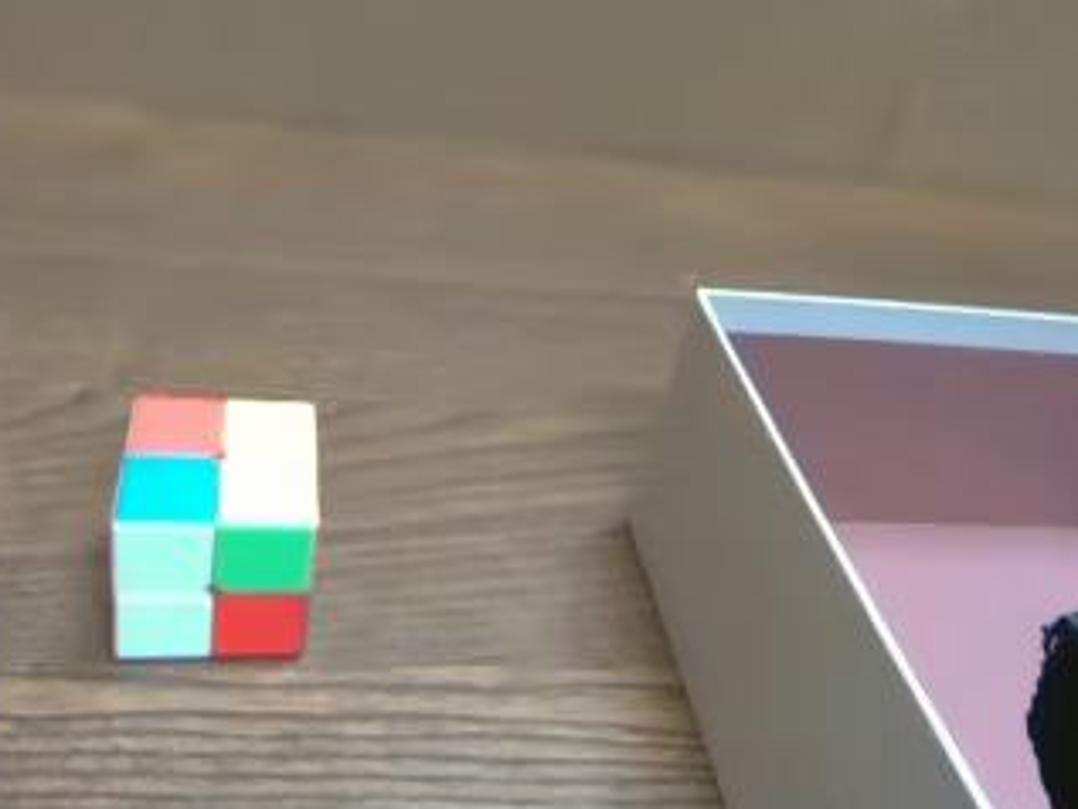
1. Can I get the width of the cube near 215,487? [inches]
1.9 inches or so.
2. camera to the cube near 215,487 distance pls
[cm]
It's about 27.9 centimeters away.
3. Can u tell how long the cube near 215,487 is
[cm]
around 6.7 centimeters
